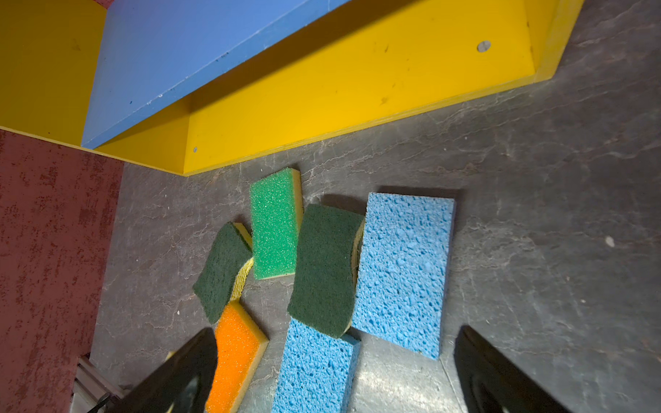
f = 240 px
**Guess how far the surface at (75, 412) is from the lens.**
Around 21.7 inches.

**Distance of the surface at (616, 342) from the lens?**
The surface at (616, 342) sits about 5.9 inches away.

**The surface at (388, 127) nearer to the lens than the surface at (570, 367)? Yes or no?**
no

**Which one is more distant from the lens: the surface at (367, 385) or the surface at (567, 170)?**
The more distant is the surface at (367, 385).

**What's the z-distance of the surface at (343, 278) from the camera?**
The depth is 9.0 inches.

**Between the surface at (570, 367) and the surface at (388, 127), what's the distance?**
Best guess: 8.7 inches.

